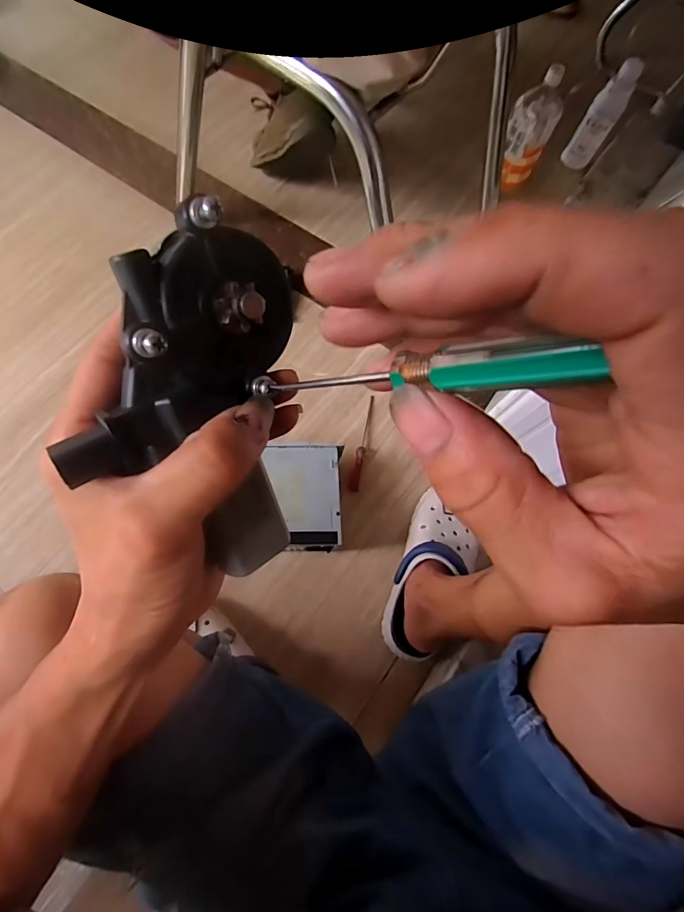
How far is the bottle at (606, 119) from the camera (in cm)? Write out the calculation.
Opposite edges: (639, 59), (567, 167)
Physical size ≈ 25.9 cm
Size in pixels = √((639 - 567)² + (167 - 59)²) = 130 px
Focal length ≈ 410 px
Depth = focal length · physical size / size in pixels = 410 · 25.9 / 130 = 81.7 cm
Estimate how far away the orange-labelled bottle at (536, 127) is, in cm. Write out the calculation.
Opposite edges: (563, 65), (501, 186)
Physical size ≈ 27.2 cm
Size in pixels = √((563 - 501)² + (186 - 65)²) = 136 px
Depth = focal length · physical size / size in pixels = 410 · 27.2 / 136 = 82.0 cm
